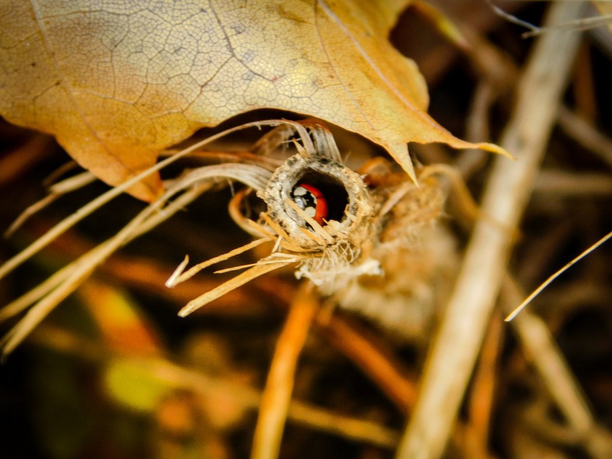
camera to the surface at x=449, y=346 longer than camera to the surface at x=119, y=4? Yes or no? -> yes
Find the depth of the insect shell at x=311, y=201. Round it. -> 3 inches
Find the real distance, not the image one, between the surface at x=449, y=346 and the dry grass blade at x=234, y=284. Round it. -> 2 inches
Determine whether the dry grass blade at x=234, y=284 is positioned at a distance of less than 2 inches from the camera. Yes or no? -> no
